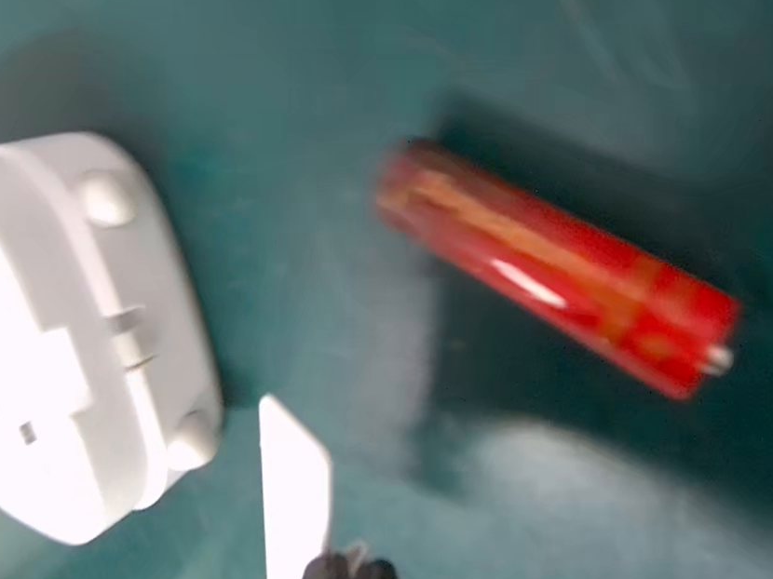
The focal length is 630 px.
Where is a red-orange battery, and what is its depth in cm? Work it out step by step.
Location: (611, 295)
Edges: (533, 312), (581, 221)
Apparent span = sqrt((581 - 533)^2 + (312 - 221)^2) = 103 px
Physical span ≈ 1.3 cm
Distance from the camera = focal length * physical span / apparent span = 630 * 1.3 / 103 = 8.0 cm
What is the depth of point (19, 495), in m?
0.163
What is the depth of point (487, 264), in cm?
8.7
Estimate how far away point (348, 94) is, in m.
0.110
